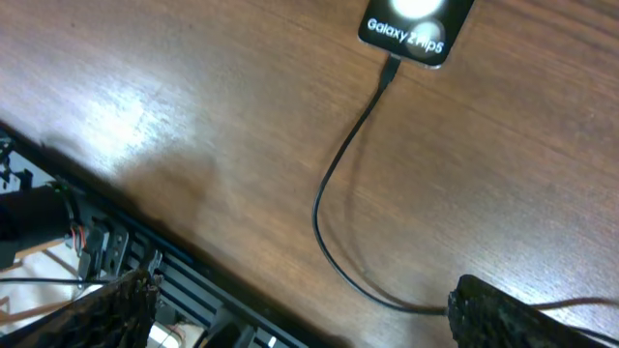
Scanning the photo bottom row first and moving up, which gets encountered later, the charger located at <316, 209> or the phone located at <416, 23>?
the phone

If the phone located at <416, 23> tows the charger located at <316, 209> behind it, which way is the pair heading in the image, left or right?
right

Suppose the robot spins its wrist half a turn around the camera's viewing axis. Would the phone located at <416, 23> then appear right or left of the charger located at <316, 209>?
left

